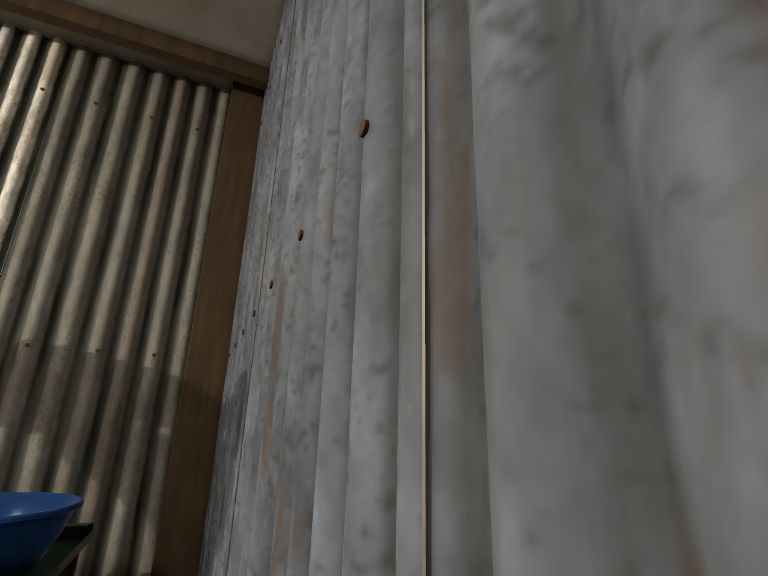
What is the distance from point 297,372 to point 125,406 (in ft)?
4.280

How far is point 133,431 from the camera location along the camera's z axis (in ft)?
4.717

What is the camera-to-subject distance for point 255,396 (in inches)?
28.01

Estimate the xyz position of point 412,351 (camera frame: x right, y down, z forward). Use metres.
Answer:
(0.014, 0.030, 0.205)

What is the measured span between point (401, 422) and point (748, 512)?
13.9cm

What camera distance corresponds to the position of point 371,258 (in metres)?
0.287

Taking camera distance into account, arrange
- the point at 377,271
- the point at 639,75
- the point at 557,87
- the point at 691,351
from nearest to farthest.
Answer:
the point at 691,351
the point at 639,75
the point at 557,87
the point at 377,271

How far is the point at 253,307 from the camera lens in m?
0.964

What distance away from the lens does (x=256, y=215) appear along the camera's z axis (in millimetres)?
1325

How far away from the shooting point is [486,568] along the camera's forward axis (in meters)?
0.158

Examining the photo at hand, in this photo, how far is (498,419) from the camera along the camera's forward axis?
13.8cm

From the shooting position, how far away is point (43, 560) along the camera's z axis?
3.210ft

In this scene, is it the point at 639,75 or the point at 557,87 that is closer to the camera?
the point at 639,75

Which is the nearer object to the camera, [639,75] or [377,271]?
[639,75]

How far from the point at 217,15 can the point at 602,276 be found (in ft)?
6.170

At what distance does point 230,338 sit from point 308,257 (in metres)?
1.192

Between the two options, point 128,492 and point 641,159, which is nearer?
point 641,159

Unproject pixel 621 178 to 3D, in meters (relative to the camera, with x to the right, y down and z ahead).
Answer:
(0.070, -0.032, 0.127)

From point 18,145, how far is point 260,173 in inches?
36.74

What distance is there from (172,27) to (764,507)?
2054 millimetres

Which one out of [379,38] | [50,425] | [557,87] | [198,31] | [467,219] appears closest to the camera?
[557,87]

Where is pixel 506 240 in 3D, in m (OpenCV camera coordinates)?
(0.043, -0.017, 0.150)

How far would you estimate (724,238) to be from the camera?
0.084 meters
